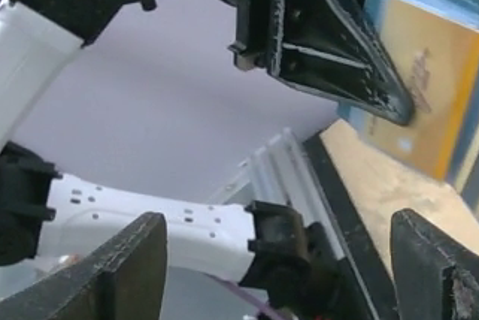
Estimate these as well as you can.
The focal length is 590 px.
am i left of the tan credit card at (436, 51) Yep.
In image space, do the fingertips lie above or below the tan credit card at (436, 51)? Below.
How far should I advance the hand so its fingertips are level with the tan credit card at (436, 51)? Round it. Around 5 inches.
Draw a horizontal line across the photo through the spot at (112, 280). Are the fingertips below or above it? Above.
